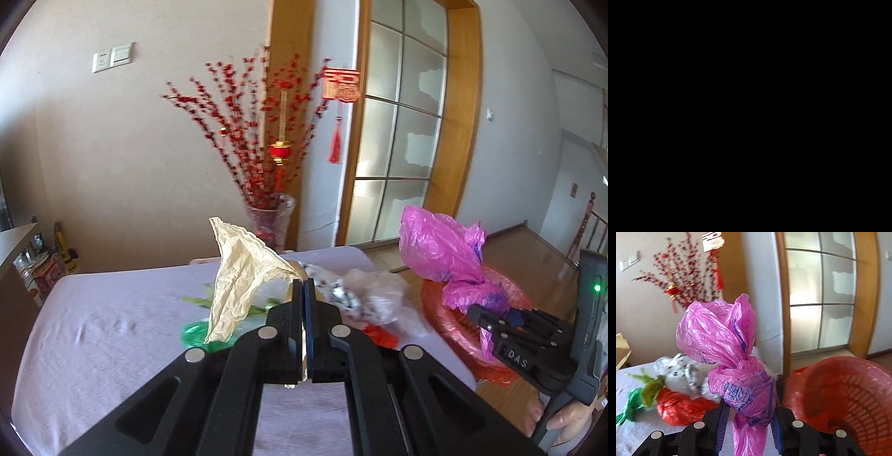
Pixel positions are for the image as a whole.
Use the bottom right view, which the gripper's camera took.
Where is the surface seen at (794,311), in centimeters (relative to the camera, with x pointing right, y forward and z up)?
(35.8, 126.1, 29.8)

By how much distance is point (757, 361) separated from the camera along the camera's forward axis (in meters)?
0.121

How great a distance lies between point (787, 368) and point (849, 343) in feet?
3.094

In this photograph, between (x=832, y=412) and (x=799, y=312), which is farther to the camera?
(x=799, y=312)

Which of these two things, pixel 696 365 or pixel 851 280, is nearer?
pixel 696 365

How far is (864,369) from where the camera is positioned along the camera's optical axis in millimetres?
288

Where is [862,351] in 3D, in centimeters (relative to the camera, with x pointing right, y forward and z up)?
(117.5, 127.3, -3.9)

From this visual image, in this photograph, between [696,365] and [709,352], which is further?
[696,365]

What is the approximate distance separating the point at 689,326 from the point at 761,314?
809 mm

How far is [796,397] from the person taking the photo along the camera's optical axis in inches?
8.97

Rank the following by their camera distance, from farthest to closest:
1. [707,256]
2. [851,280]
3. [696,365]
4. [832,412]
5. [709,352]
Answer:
[851,280] > [707,256] > [832,412] > [696,365] > [709,352]

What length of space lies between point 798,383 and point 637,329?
112.2cm

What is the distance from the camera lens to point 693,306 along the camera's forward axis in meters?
0.160

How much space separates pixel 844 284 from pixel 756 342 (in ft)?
3.585

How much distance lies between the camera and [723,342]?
0.126m

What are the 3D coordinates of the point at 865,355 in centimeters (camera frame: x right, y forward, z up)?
(122.4, 125.7, -9.0)

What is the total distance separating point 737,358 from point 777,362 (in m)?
1.034

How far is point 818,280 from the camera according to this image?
3.770 ft

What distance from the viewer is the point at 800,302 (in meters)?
1.228

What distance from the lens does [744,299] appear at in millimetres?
129

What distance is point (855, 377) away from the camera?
1.015 ft

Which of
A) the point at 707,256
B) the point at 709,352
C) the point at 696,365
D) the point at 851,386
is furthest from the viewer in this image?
the point at 707,256

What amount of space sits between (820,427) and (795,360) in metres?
1.206
